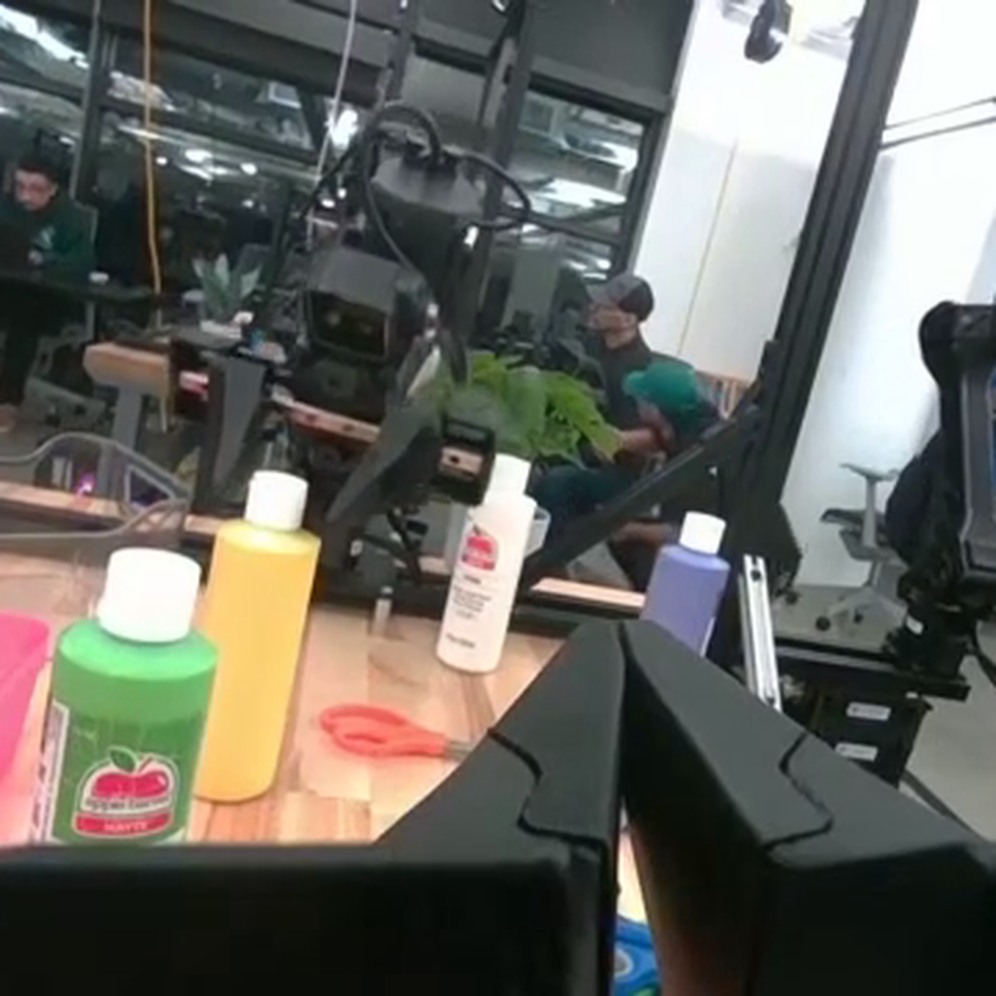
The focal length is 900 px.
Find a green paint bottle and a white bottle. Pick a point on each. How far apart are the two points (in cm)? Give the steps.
Green paint bottle: at (131, 726), depth ≈ 27.4 cm
White bottle: at (488, 568), depth ≈ 66.3 cm
Gap across the image ≈ 8.8 cm
Depth gap = 66.3 - 27.4 = 38.9 cm
Total distance = sqrt(gap across the image^2 + depth gap^2) = sqrt(8.8^2 + 38.9^2) = 39.9 cm
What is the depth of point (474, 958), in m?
0.04
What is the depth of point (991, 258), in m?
3.70
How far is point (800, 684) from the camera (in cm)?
86.1
